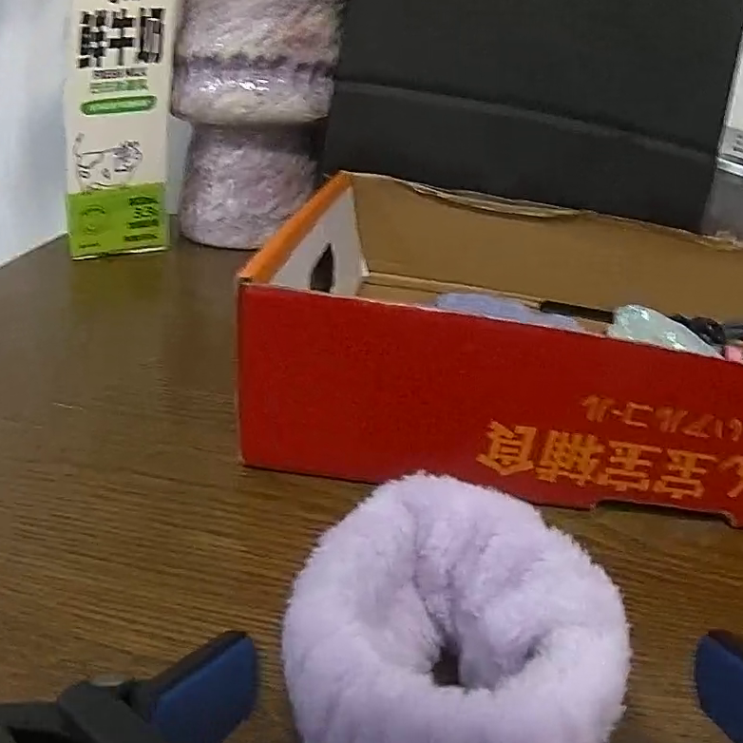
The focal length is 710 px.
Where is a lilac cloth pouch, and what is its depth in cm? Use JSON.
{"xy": [436, 564], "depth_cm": 15.2}
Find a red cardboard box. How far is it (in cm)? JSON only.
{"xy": [363, 380], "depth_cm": 23.0}
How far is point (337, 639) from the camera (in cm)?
12.6
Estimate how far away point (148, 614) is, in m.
0.185
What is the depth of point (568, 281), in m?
0.442
